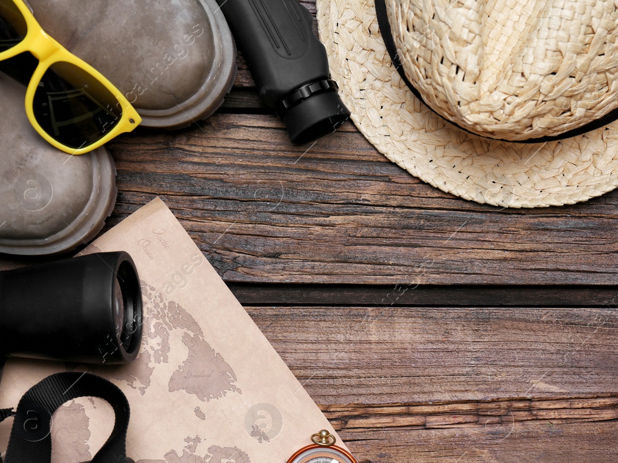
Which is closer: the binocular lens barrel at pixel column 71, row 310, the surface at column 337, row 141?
the binocular lens barrel at pixel column 71, row 310

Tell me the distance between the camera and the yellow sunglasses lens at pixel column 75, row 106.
44.3 cm

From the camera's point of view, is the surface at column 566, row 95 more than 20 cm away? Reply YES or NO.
YES

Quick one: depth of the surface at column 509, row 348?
48.5 cm

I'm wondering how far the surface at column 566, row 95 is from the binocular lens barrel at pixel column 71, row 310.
30.1 cm

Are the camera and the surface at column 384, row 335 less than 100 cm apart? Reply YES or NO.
YES

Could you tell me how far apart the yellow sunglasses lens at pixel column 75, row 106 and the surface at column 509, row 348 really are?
31.4 cm

